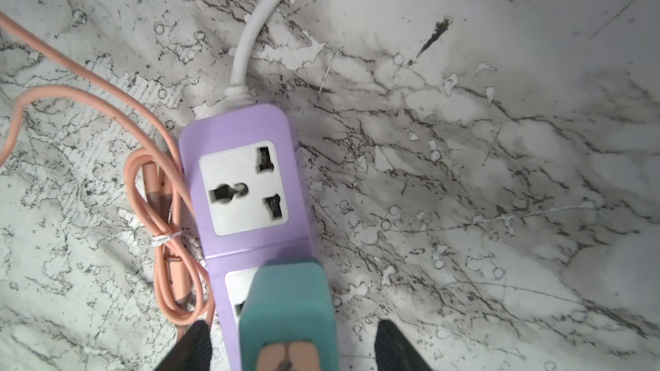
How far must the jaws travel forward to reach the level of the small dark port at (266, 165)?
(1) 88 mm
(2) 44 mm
2

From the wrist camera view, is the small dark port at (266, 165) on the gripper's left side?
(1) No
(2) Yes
2

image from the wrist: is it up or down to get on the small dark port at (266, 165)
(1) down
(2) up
2

